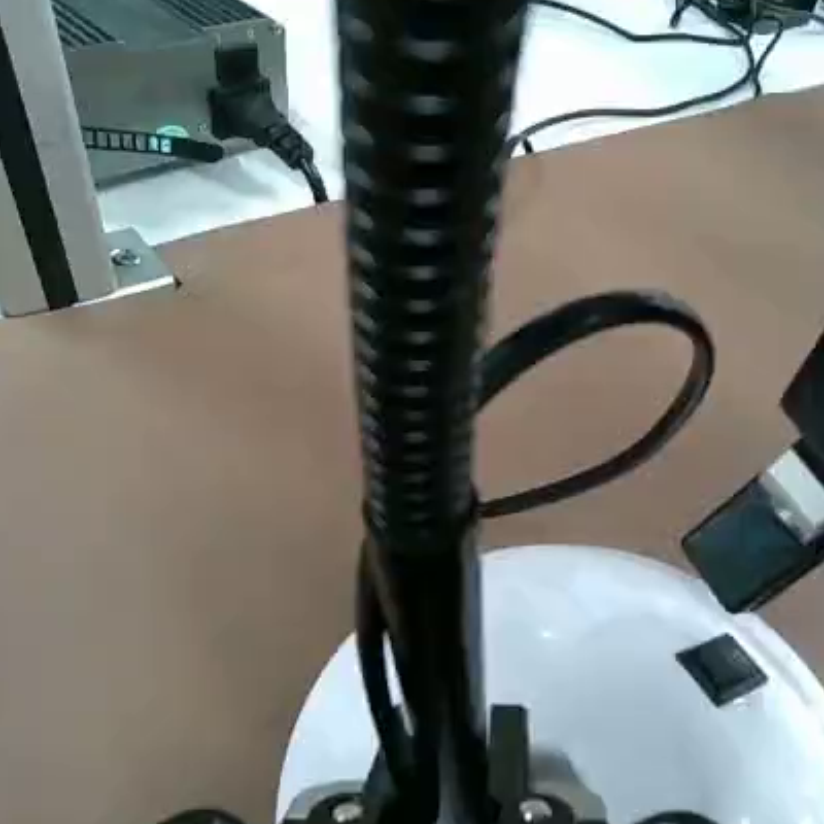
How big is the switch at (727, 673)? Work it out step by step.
Real size ≈ 1.7 cm
Edge pixels: (701, 642), (745, 695)
Size in pixels = √((745 − 701)² + (695 − 642)²) = 69 px
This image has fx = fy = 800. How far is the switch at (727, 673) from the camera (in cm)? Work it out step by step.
Distance = focal length × real size ÷ size in pixels = 800 × 1.7 ÷ 69 = 19.7 cm
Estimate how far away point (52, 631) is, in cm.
20.4
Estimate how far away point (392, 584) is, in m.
0.083
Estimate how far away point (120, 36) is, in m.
0.340
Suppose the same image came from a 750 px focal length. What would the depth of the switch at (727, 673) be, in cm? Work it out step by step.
Distance = focal length × real size ÷ size in pixels = 750 × 1.7 ÷ 69 = 18.5 cm
